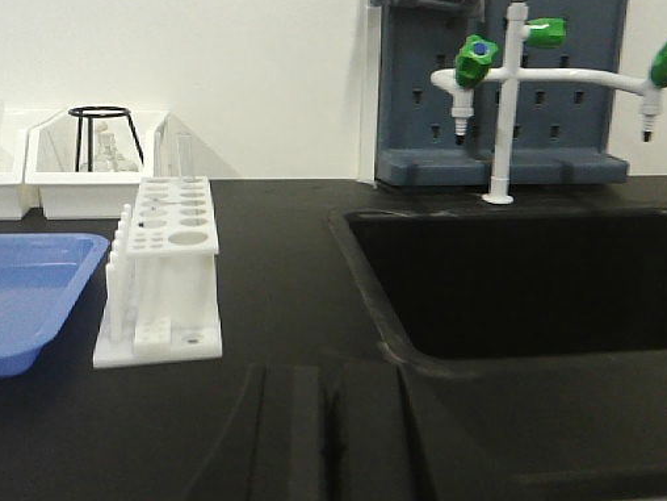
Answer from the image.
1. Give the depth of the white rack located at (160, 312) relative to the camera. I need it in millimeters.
537 millimeters
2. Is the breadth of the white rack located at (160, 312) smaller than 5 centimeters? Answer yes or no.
no
